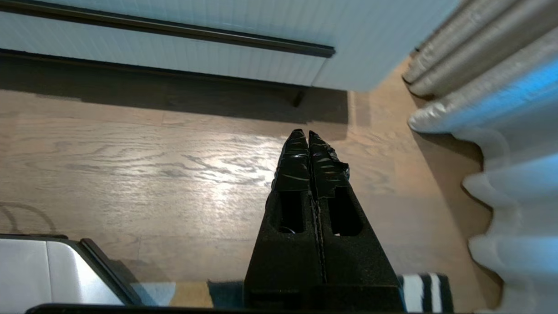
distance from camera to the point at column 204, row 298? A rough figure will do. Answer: Close to 63 cm.
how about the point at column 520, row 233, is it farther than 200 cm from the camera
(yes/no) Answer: no
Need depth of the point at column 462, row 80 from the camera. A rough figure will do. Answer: Roughly 77 cm.
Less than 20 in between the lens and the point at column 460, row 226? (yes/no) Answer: no
